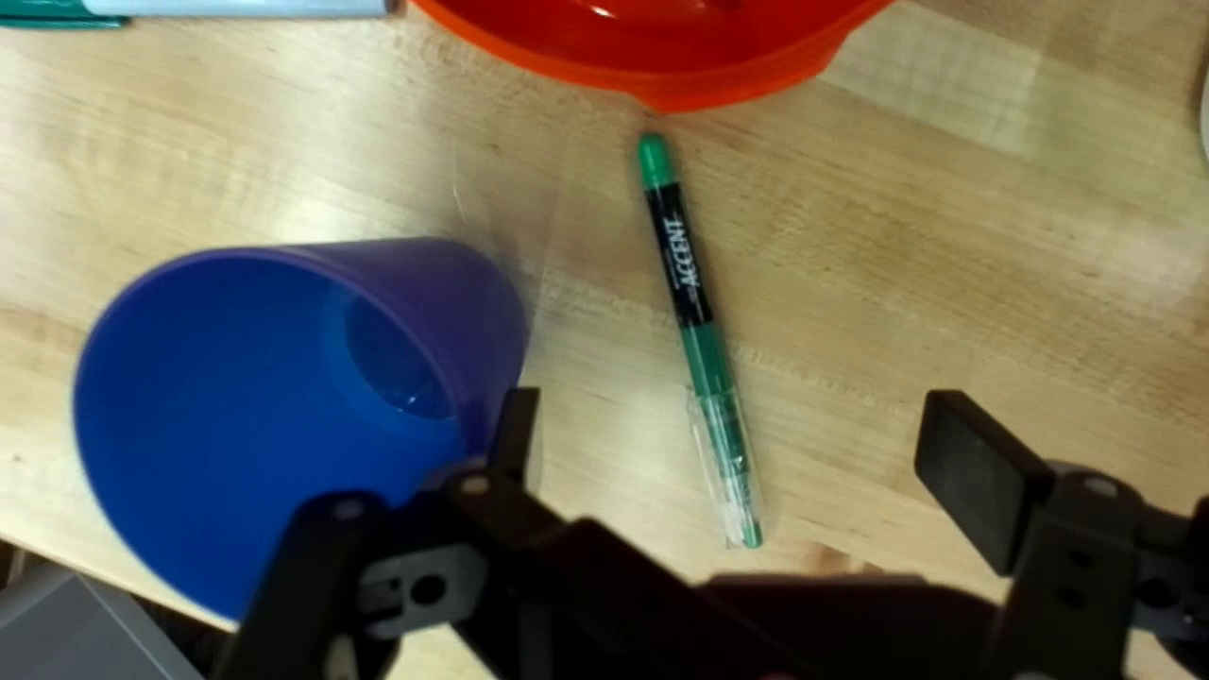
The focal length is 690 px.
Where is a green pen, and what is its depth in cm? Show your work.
Pixel: (706, 349)
Edge pixels: (656, 133), (745, 547)
Size in pixels = √((745 − 656)² + (547 − 133)²) = 423 px
Actual size ≈ 13.1 cm
Depth = focal length × actual size ÷ size in pixels = 690 × 13.1 ÷ 423 = 21.4 cm
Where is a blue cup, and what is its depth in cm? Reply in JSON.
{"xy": [236, 379], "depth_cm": 18.0}
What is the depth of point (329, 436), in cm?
20.2
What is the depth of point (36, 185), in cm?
22.9
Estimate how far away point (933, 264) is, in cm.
20.3
